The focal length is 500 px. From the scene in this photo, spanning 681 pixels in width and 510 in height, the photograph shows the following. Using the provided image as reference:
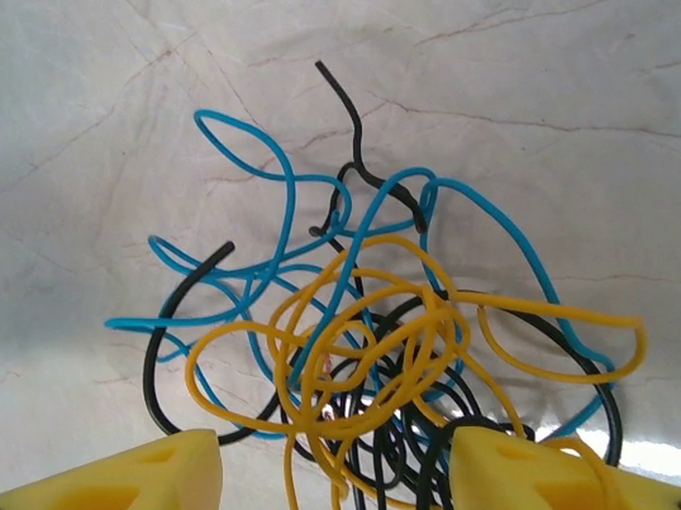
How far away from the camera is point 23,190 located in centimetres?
22.2

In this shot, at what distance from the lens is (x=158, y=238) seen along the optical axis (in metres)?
0.180

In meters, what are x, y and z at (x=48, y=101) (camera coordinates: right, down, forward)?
(-0.121, -0.063, 0.202)

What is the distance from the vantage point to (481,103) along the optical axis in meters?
0.118

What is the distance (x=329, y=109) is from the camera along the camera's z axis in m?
0.138

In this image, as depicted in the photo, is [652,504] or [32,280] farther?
[32,280]

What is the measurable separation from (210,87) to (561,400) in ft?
0.441

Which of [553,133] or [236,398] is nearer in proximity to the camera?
[553,133]

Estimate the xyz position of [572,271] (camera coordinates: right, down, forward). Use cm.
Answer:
(5.2, 0.4, 11.3)

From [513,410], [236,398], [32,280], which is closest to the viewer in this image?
[513,410]

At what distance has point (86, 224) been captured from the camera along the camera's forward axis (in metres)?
0.202

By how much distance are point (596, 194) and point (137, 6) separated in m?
0.156

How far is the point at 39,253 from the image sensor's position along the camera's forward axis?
0.734ft

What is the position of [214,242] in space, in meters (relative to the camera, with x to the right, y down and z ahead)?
(-0.043, -0.004, 0.168)

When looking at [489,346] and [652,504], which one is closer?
[652,504]

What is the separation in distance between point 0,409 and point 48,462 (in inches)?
1.89

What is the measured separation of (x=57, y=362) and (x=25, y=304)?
0.034 meters

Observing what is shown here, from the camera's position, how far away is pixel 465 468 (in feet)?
0.274

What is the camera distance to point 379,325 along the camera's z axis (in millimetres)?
133

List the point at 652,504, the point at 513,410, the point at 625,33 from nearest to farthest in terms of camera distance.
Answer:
the point at 652,504, the point at 625,33, the point at 513,410

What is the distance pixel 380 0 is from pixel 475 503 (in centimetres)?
11.4

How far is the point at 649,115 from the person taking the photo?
10.2 cm

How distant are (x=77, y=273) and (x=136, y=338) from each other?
0.140 ft
